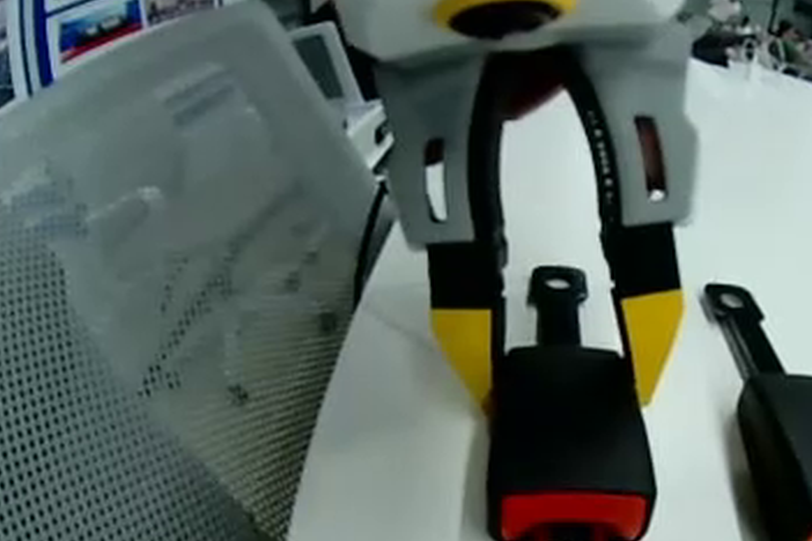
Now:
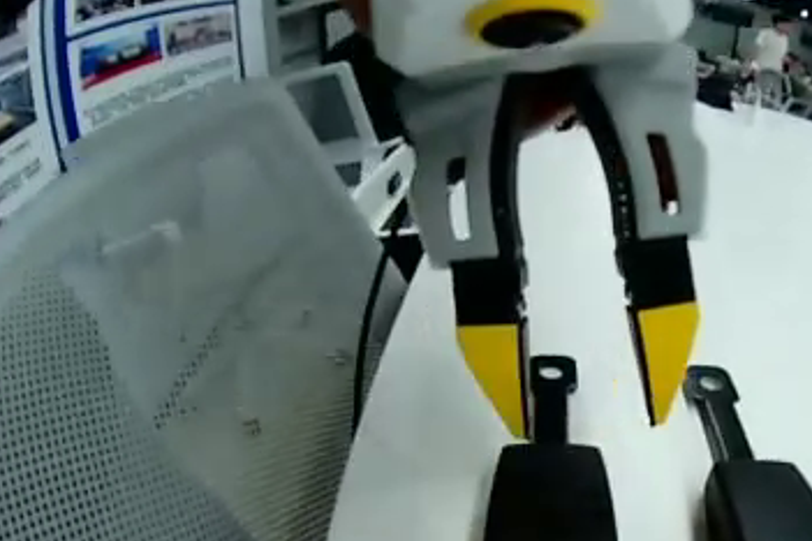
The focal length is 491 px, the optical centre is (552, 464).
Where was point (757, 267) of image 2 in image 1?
[767, 200]
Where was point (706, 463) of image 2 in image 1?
[736, 379]
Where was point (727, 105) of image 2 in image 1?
[723, 62]
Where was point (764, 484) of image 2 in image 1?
[805, 398]
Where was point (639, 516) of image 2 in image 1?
[665, 435]
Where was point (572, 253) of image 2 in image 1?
[573, 179]
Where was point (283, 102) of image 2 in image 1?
[268, 25]
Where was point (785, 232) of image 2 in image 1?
[792, 172]
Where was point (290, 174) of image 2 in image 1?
[273, 94]
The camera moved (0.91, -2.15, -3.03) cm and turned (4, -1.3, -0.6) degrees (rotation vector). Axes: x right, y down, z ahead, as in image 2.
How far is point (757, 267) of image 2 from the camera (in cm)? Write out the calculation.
In image 1: (767, 200)
Lens distortion: too large to triangulate
Depth ≈ 37.6 cm
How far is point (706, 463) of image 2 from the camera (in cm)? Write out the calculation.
In image 1: (736, 379)
Lens distortion: too large to triangulate
Depth ≈ 23.7 cm
